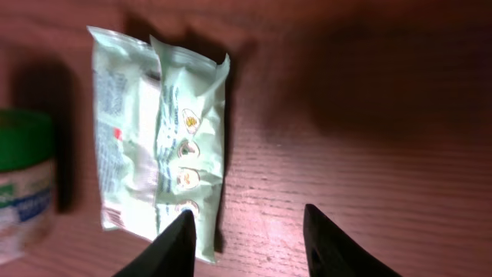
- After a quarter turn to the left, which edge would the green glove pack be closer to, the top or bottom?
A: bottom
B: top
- A
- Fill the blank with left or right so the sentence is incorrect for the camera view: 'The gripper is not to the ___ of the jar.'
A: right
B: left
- A
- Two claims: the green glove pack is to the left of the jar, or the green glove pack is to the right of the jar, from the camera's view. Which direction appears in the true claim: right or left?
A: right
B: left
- A
